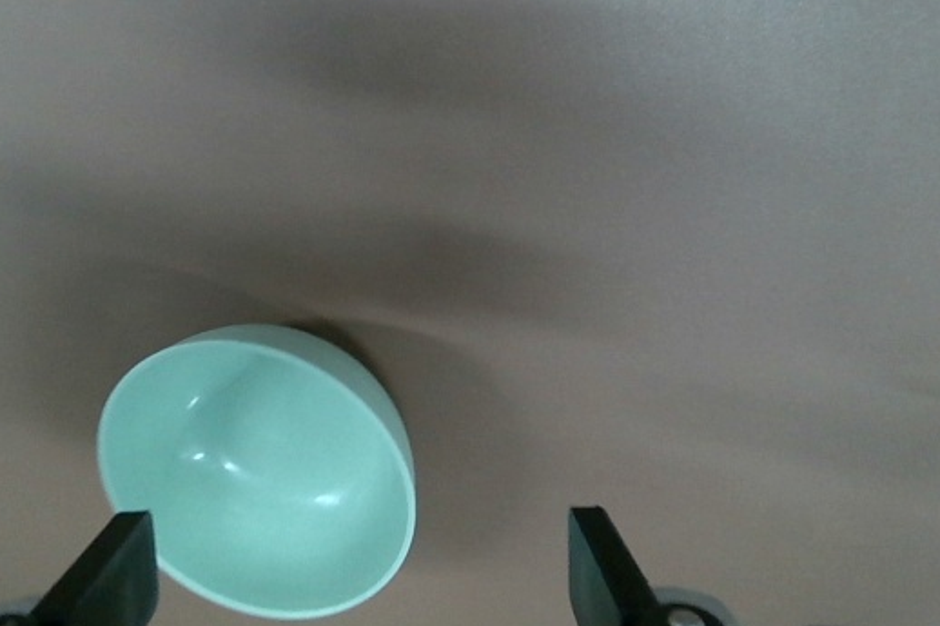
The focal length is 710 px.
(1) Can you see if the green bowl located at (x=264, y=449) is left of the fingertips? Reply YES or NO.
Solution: YES
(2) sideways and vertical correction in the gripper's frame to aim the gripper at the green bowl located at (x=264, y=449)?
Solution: left: 0.06 meters; down: 0.05 meters
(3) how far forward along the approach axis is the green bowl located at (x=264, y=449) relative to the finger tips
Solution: around 0.17 meters
